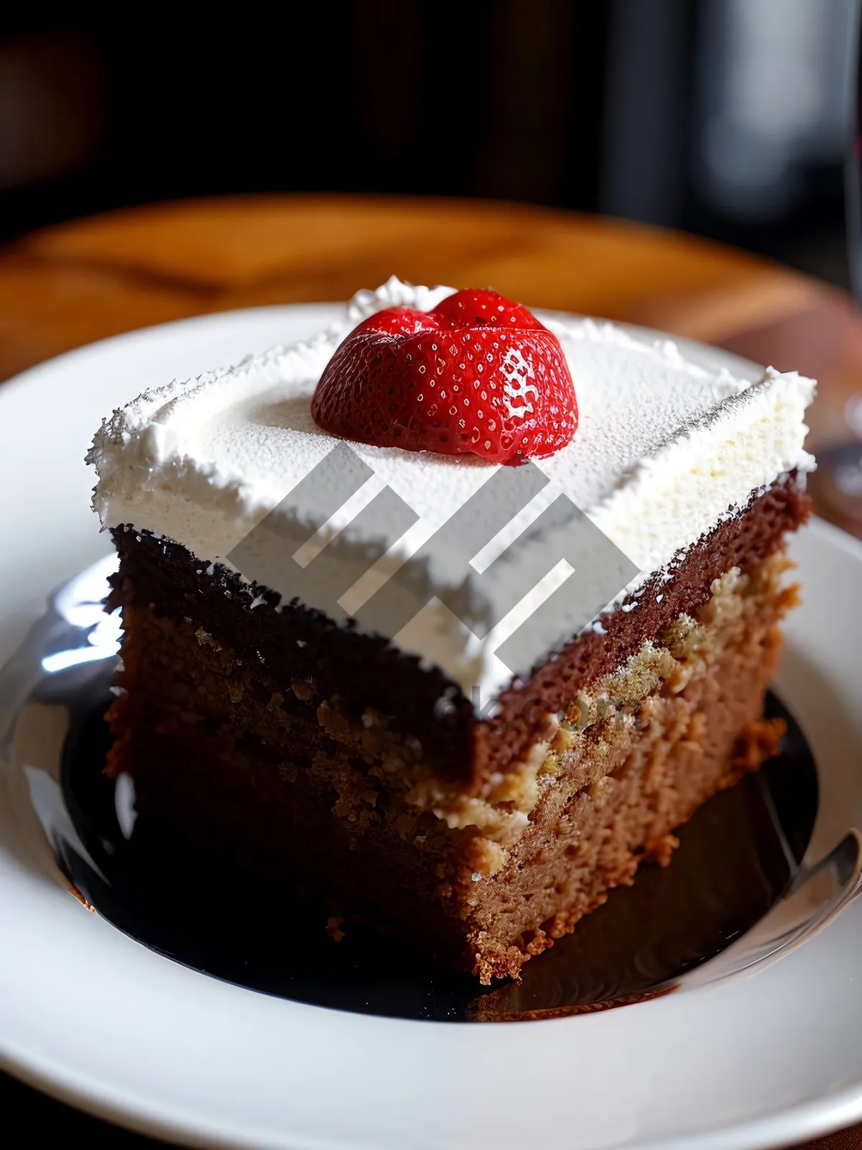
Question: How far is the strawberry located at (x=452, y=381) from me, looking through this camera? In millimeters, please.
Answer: 265 millimeters

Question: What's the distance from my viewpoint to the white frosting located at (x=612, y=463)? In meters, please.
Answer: 0.268 meters

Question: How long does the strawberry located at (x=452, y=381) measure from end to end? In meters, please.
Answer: 0.034 meters

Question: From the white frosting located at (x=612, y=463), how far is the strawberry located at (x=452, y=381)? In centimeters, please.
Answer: 2.4 centimeters

